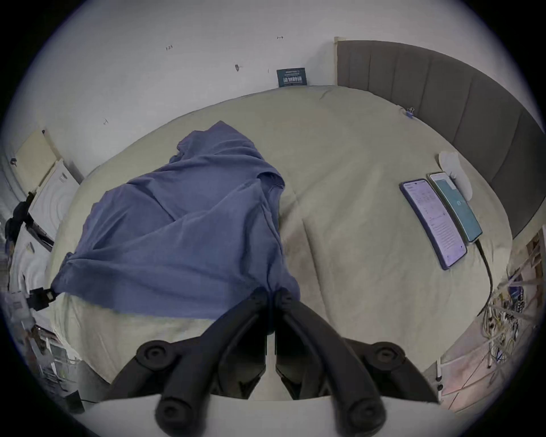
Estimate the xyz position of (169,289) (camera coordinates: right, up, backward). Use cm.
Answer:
(-12.0, -8.1, -15.1)

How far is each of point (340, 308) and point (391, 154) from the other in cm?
30.3

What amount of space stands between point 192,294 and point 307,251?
0.460 ft

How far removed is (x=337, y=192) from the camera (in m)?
0.223

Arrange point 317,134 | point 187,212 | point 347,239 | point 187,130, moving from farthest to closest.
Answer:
point 187,130
point 317,134
point 187,212
point 347,239

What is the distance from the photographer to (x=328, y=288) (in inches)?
6.15

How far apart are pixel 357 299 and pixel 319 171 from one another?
0.647 ft

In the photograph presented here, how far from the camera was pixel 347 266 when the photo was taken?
0.165 m

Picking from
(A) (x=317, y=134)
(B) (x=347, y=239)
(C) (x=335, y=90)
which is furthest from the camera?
(C) (x=335, y=90)

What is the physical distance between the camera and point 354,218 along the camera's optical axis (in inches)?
7.76

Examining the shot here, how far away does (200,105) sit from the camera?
740mm

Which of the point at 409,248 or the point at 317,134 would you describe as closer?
the point at 409,248

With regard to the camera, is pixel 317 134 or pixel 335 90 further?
pixel 335 90

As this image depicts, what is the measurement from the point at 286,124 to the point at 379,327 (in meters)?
0.435

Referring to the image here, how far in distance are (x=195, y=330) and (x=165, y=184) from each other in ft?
0.864

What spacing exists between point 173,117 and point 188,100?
14.0cm

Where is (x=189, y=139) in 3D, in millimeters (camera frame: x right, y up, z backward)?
(-219, 206, -353)

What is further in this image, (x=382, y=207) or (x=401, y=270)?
(x=382, y=207)

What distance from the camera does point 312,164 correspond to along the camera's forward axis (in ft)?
0.861

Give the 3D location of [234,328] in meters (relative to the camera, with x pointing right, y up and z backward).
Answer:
(-0.018, -0.050, -0.061)

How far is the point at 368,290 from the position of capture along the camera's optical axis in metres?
0.146

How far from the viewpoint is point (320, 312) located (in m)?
0.143

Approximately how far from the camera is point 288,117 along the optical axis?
39.0 centimetres
